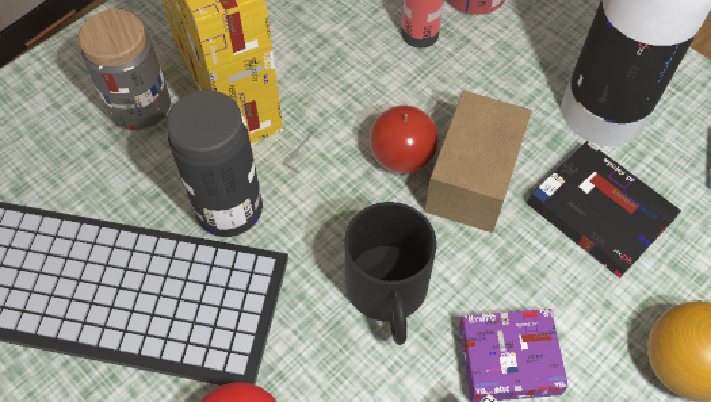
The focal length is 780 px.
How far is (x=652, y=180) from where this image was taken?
0.781 metres

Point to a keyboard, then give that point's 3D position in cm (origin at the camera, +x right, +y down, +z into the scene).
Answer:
(84, 287), at (-24.4, 7.8, 70.4)

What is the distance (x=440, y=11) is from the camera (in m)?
0.828

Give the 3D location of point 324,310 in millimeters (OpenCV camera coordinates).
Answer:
(-28, 100, 711)

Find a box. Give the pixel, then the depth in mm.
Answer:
[512,355], 663 mm

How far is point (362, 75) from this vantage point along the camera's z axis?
2.774 ft

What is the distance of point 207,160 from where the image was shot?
2.068 ft

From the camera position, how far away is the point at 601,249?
72.0cm

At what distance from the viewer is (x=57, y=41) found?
868mm

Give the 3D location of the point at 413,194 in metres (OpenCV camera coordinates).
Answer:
(0.058, -0.007, 0.772)

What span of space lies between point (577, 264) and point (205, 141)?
0.365 m

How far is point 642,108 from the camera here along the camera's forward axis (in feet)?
2.457

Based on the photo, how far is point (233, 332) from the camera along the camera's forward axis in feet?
2.251
